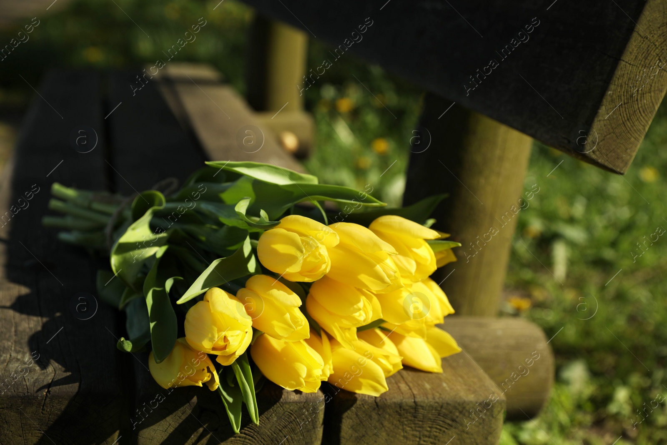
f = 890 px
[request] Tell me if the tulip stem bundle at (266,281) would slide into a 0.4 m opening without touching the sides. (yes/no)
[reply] yes
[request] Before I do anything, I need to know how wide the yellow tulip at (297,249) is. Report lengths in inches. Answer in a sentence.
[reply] From the image, the width of the yellow tulip at (297,249) is estimated at 2 in.
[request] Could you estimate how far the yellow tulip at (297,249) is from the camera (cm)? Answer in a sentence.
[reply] The distance between the lens and the yellow tulip at (297,249) is 62 cm.
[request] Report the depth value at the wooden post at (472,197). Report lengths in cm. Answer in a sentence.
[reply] The wooden post at (472,197) sits 89 cm from the camera.
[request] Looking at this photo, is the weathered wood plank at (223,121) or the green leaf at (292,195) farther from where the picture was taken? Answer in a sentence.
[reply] Of the pair the weathered wood plank at (223,121) and the green leaf at (292,195), the one farther out is the weathered wood plank.
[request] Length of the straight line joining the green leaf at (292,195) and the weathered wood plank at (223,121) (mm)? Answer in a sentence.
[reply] The direct distance between the green leaf at (292,195) and the weathered wood plank at (223,121) works out to 588 mm.
